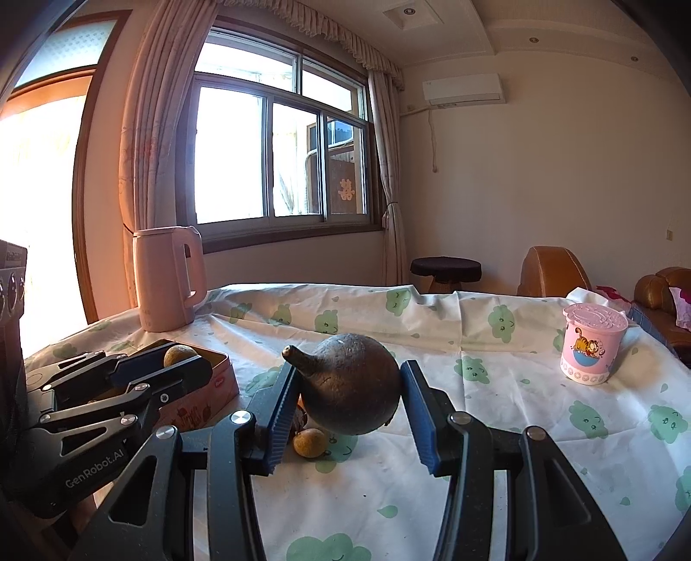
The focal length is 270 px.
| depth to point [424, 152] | 2.26 m |
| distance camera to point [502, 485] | 0.14 m |
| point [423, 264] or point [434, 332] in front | point [434, 332] |
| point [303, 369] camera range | 0.10 m |
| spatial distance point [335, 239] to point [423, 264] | 0.73 m |
